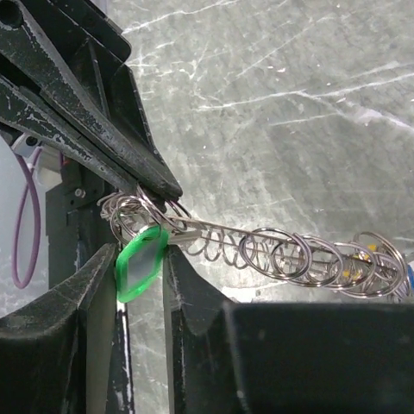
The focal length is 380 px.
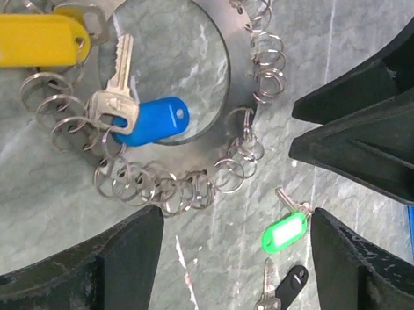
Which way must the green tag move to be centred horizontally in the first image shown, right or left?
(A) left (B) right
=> B
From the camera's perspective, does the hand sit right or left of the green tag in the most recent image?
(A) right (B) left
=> B
